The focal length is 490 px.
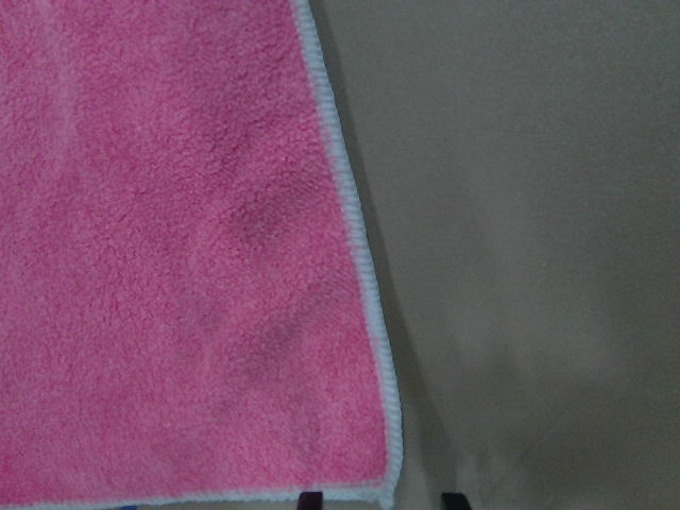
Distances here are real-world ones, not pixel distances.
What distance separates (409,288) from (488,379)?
0.121 ft

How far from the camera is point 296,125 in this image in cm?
16.3

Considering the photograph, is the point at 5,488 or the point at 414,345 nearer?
the point at 414,345

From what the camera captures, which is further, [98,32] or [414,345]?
[98,32]

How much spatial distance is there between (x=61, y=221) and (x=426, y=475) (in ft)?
0.57

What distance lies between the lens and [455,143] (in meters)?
0.15

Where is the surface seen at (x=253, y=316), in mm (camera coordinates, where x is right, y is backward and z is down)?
(-31, -175, 22)

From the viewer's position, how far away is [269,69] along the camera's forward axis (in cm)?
16.5

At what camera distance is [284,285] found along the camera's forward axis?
0.556 feet

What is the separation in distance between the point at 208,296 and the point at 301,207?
0.163 feet

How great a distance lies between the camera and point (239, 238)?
0.570ft

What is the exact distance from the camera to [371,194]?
15.9 cm

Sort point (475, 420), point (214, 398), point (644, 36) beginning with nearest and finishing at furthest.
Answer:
point (644, 36) → point (475, 420) → point (214, 398)

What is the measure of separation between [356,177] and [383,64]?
0.04 meters

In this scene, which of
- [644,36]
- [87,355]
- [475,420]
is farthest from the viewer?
[87,355]

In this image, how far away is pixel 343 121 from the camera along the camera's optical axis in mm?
160

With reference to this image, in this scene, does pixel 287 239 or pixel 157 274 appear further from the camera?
pixel 157 274

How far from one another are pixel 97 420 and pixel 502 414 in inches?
6.46

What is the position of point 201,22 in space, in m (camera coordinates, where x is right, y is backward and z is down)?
(-0.049, -0.172, -0.081)

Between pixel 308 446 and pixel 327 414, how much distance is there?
15 mm

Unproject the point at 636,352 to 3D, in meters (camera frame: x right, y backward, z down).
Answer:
(0.083, -0.136, 0.028)

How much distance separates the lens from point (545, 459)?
14.8 centimetres

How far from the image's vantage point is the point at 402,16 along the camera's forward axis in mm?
149
